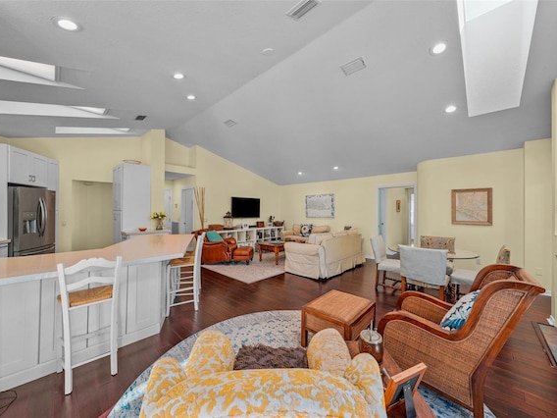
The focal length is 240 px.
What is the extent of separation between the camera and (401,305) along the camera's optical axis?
2320 mm

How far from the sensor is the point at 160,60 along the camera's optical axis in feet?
8.91

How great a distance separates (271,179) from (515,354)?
7.37 meters

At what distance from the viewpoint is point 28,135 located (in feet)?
15.4

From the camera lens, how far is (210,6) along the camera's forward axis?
196 centimetres

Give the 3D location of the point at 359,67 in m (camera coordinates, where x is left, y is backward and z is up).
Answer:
(-1.10, -3.32, 1.93)

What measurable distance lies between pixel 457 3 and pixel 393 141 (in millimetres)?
2834

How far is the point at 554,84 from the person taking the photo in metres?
3.01

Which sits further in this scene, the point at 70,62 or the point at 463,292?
the point at 463,292

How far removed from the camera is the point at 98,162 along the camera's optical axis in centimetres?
558

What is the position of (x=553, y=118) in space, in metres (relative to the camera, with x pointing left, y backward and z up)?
(-3.36, -3.02, 1.11)

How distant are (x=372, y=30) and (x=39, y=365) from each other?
4433mm

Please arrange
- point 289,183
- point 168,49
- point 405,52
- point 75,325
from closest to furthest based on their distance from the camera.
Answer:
point 75,325
point 168,49
point 405,52
point 289,183

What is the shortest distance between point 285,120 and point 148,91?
2516mm

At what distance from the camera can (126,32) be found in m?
2.19

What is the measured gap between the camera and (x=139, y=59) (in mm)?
2654

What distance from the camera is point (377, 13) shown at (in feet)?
8.15

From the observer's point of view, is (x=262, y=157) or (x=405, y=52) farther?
(x=262, y=157)

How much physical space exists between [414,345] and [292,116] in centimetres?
422

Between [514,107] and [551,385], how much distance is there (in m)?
3.59

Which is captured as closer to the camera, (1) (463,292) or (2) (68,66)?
(2) (68,66)

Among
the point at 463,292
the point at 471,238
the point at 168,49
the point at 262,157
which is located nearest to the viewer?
the point at 168,49

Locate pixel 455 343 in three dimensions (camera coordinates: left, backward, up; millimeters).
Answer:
(-1144, -1588, -872)
